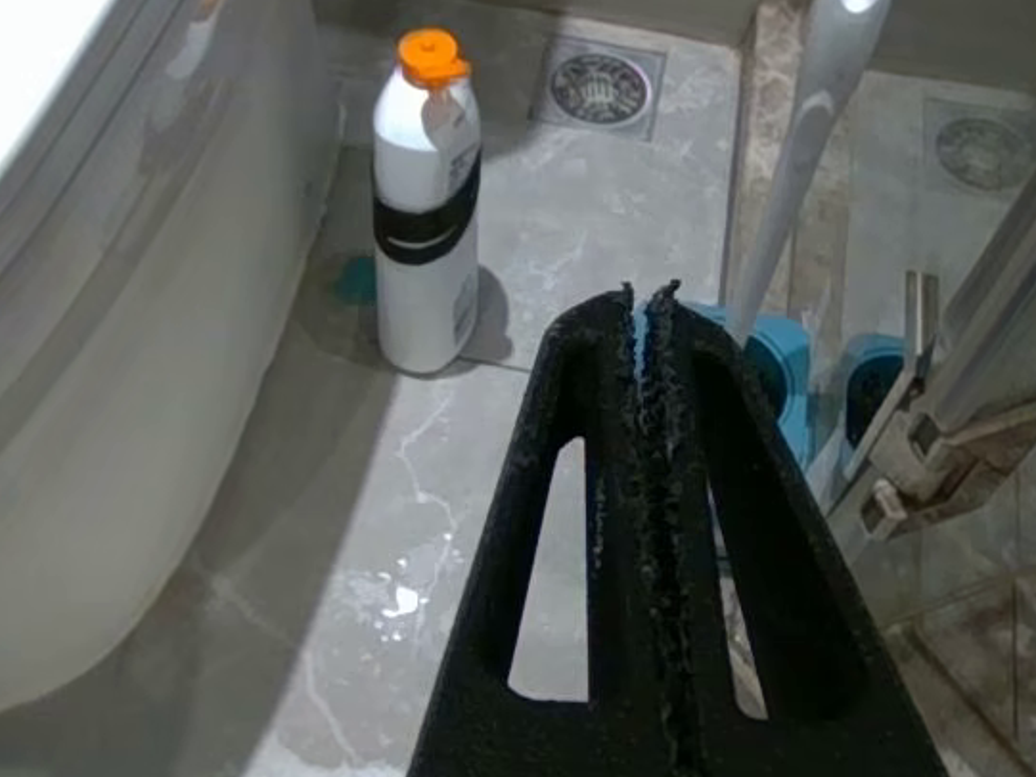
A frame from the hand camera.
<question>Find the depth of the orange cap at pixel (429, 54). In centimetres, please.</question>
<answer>58.6 cm.</answer>
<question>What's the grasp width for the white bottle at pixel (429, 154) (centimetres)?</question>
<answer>Roughly 5.4 cm.</answer>
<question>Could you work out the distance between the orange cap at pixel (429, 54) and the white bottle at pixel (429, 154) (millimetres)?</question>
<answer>My estimate is 50 mm.</answer>
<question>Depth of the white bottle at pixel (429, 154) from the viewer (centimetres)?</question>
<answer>61.3 cm.</answer>
